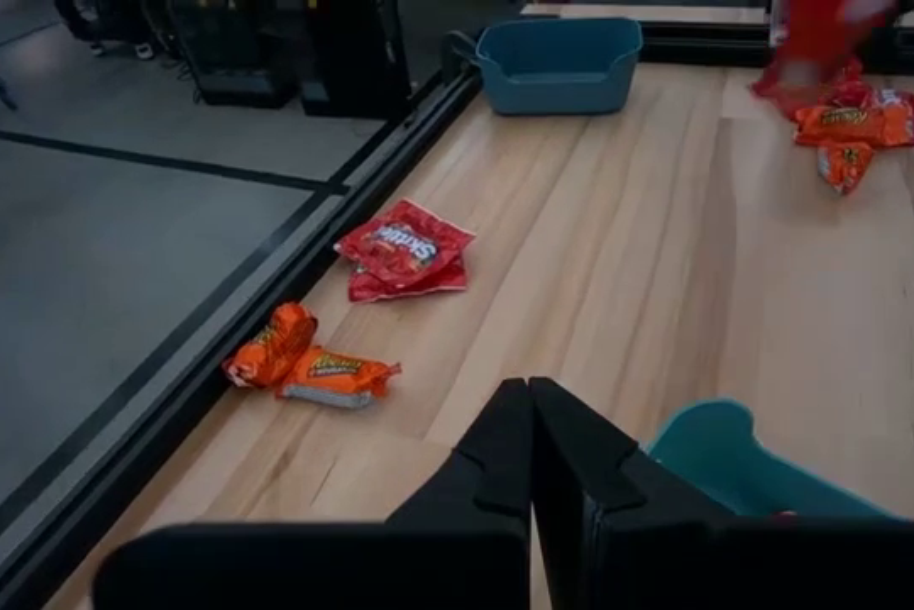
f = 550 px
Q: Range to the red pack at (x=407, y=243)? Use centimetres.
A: 38.6 centimetres
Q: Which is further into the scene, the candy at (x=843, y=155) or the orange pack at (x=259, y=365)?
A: the candy
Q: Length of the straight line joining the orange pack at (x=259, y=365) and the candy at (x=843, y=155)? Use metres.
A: 0.443 metres
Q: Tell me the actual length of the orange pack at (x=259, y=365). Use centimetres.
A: 5.8 centimetres
